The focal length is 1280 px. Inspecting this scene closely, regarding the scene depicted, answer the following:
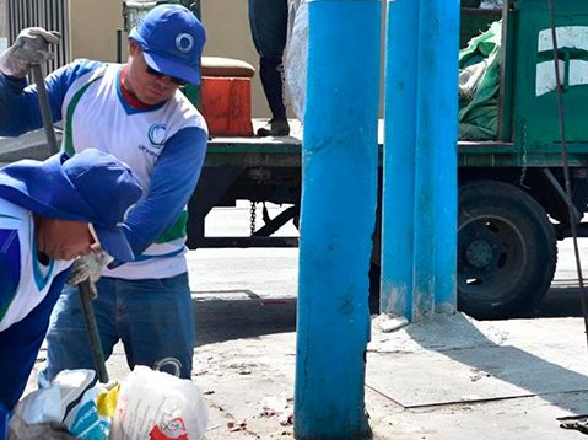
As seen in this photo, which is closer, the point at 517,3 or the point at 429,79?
the point at 429,79

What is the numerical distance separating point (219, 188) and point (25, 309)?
4.43 meters

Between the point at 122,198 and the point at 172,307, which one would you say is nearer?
the point at 122,198

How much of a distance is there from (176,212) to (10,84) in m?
0.86

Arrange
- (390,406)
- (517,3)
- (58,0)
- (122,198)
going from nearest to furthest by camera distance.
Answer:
(122,198), (390,406), (517,3), (58,0)

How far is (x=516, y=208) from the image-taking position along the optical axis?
8.38 meters

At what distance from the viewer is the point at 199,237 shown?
808 cm

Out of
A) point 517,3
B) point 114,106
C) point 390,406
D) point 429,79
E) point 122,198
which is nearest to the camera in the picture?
point 122,198

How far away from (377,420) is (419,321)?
65.9 inches

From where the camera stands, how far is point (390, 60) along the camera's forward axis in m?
6.97

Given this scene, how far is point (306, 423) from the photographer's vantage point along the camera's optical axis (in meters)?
4.90

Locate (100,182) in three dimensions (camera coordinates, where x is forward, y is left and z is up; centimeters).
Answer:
(334, 51, 10)

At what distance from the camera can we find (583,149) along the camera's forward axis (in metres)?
8.54

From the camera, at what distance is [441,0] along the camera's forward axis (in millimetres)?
6824

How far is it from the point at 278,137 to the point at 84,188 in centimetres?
507

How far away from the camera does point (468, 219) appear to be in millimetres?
8270

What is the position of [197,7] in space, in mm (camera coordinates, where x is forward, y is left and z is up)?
(7831, 595, 1299)

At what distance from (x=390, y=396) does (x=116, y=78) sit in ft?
6.29

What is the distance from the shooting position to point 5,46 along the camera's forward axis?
2109cm

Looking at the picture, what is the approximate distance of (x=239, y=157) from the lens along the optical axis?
7.90 metres

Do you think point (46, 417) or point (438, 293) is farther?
point (438, 293)

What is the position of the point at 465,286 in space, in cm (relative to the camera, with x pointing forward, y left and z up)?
(836, -111, -43)

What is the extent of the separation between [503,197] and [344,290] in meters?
3.77
